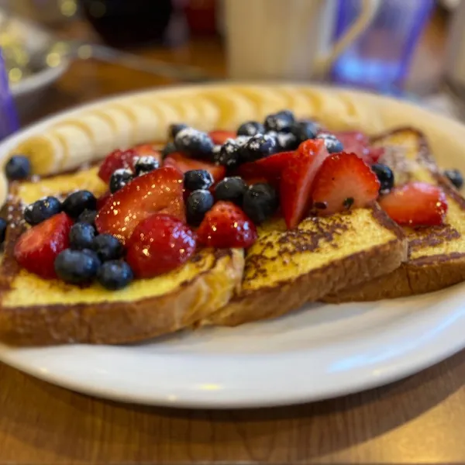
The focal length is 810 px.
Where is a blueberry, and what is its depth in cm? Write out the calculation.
Location: (76, 266)
Edge pixels: (55, 264), (98, 268)
Size in the image = sqrt((98 - 55)^2 + (268 - 264)^2) = 43 px
Physical size ≈ 1.6 cm
Distance = focal length * physical size / size in the image = 810 * 1.6 / 43 = 30.1 cm
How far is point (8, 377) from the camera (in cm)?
31.8
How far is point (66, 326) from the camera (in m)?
0.303
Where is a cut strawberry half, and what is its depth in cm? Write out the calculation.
Location: (301, 180)
Edge pixels: (287, 227), (315, 139)
Size in the image = sqrt((315 - 287)^2 + (227 - 139)^2) = 92 px
Physical size ≈ 3.9 cm
Distance = focal length * physical size / size in the image = 810 * 3.9 / 92 = 34.3 cm
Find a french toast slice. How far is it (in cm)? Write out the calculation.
Location: (312, 263)
Edge pixels: (202, 321), (397, 226)
Size in the image = sqrt((397 - 202)^2 + (321 - 226)^2) = 217 px
Physical size ≈ 8.7 cm
Distance = focal length * physical size / size in the image = 810 * 8.7 / 217 = 32.5 cm
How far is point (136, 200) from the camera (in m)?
0.334
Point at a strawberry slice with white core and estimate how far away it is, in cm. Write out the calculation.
Location: (343, 184)
Edge pixels: (312, 199), (372, 171)
Size in the image = sqrt((372 - 312)^2 + (199 - 171)^2) = 66 px
Physical size ≈ 2.8 cm
Distance = focal length * physical size / size in the image = 810 * 2.8 / 66 = 34.4 cm
